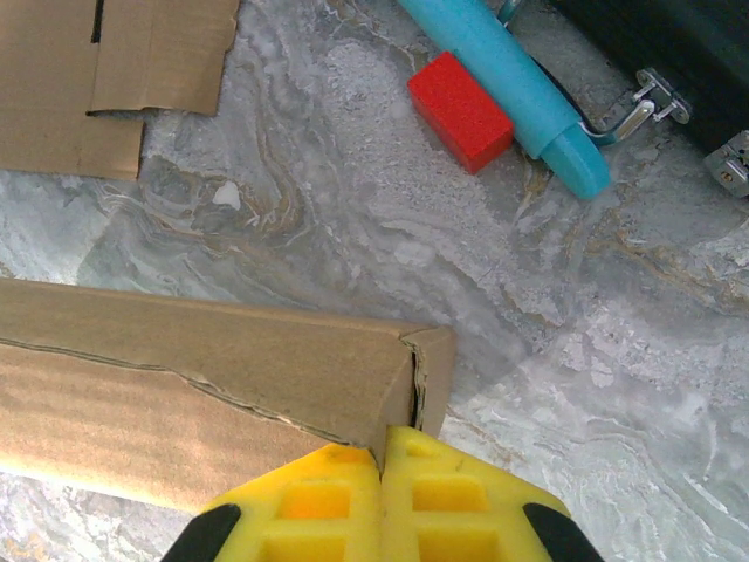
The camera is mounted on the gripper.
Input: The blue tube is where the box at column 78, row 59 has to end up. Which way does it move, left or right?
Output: right
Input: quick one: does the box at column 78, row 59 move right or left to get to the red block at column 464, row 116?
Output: right
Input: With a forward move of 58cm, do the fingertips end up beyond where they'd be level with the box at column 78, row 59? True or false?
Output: true
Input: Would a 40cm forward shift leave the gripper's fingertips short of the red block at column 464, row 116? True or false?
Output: false
